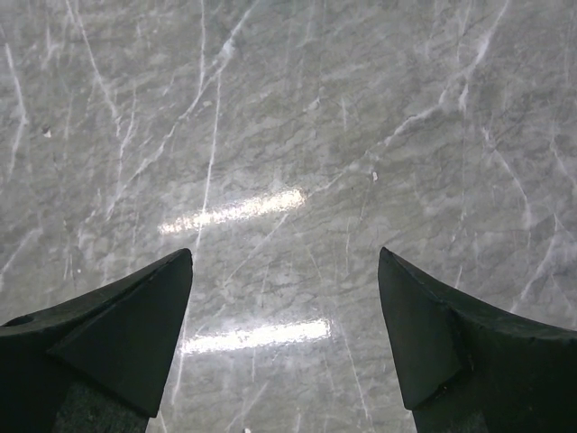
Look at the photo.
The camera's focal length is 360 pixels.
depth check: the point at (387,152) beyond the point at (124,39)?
nope

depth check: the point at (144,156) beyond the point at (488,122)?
yep

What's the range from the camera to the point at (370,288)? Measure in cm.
30.1 centimeters

